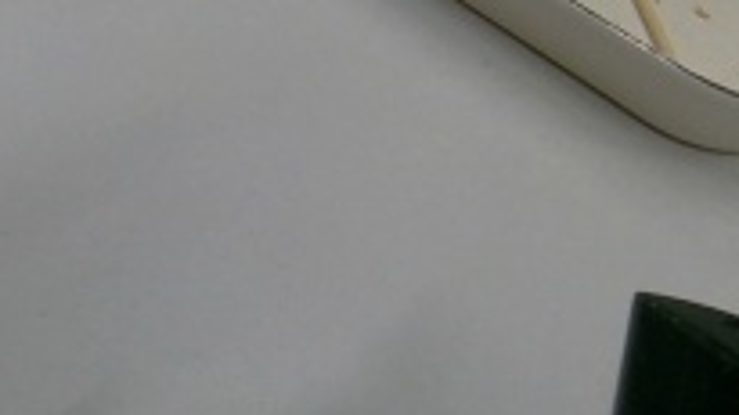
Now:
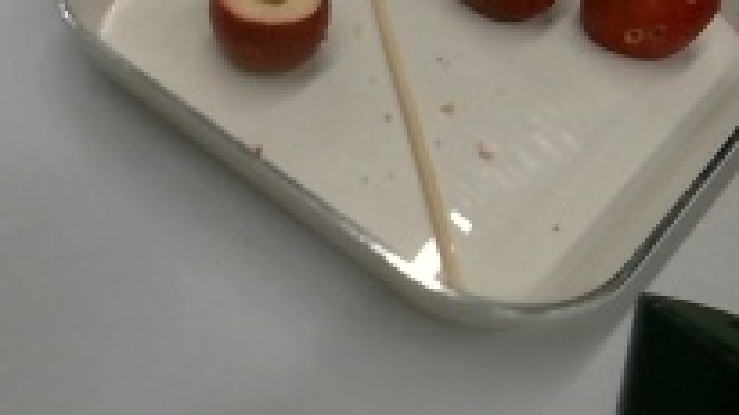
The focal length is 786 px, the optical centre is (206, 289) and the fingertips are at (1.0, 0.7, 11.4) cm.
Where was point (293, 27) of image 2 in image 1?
out of view
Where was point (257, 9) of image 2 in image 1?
out of view
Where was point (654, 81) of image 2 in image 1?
out of view
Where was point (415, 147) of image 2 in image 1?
[637, 1]
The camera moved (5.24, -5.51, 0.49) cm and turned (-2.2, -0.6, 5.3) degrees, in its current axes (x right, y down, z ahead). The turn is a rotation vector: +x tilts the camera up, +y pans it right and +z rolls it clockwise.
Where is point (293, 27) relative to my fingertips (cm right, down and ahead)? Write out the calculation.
In image 1: out of view, so can't triangulate
Estimated depth ≈ 18.1 cm
Right of the camera = (x − centre x) × depth ÷ focal length = (293 − 206) × 18.1 ÷ 786 = 2.0 cm
Down from the camera = (y − centre y) × depth ÷ focal length = (27 − 289) × 18.1 ÷ 786 = -6.0 cm
From the fingertips = (right, down, depth) − fingertips = (2.0, -6.0, 18.1) − (1.0, 0.7, 11.4) = (1.0, -6.7, 6.7) cm
Would closing now pinch that exact spot? no
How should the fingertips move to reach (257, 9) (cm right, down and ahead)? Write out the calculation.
In image 1: out of view, so can't triangulate
Estimated depth ≈ 18.2 cm
Right of the camera = (x − centre x) × depth ÷ focal length = (257 − 206) × 18.2 ÷ 786 = 1.2 cm
Down from the camera = (y − centre y) × depth ÷ focal length = (9 − 289) × 18.2 ÷ 786 = -6.5 cm
From the fingertips = (right, down, depth) − fingertips = (1.2, -6.5, 18.2) − (1.0, 0.7, 11.4) = (0.2, -7.2, 6.8) cm
Would closing now pinch that exact spot? no
